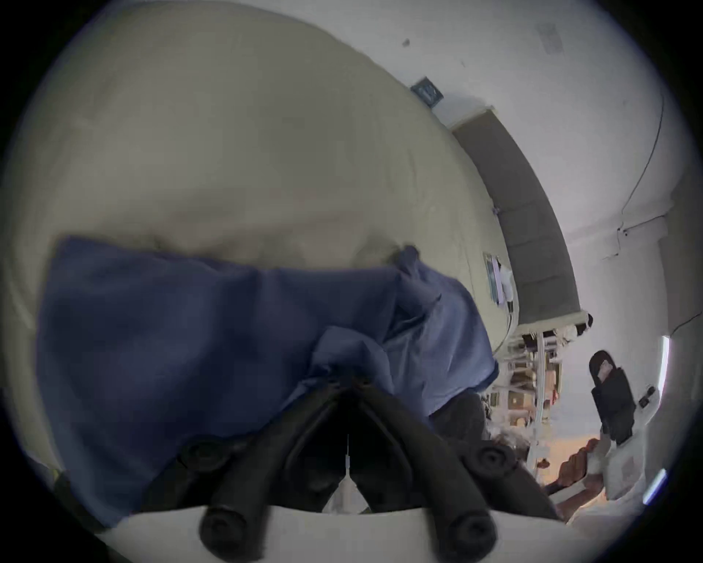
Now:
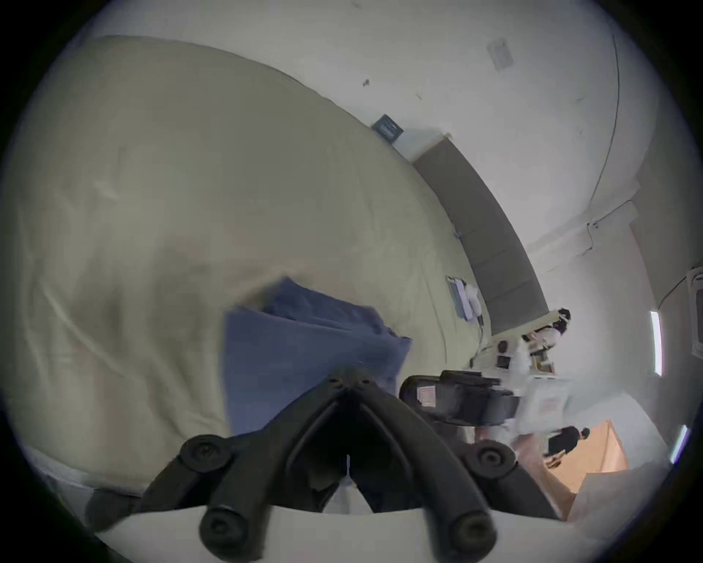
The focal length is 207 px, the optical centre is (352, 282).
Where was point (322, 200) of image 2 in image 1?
[355, 135]
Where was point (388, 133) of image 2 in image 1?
[427, 97]
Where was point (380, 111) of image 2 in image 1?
[421, 73]
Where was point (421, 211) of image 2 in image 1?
[461, 178]
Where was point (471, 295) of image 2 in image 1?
[504, 278]
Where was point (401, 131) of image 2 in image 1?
[441, 96]
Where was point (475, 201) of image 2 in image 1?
[517, 178]
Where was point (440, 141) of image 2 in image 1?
[483, 113]
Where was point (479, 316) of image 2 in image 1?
[510, 301]
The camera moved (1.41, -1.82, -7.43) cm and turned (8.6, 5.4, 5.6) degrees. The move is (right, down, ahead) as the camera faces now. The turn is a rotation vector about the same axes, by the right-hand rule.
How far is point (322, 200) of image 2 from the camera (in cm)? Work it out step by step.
Same point in image 1: (355, 135)
Lens distortion: too large to triangulate
Depth by eye ≈ 33.0 cm
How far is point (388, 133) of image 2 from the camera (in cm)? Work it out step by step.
Same point in image 1: (427, 97)
Lens distortion: too large to triangulate
Depth by eye ≈ 101.6 cm
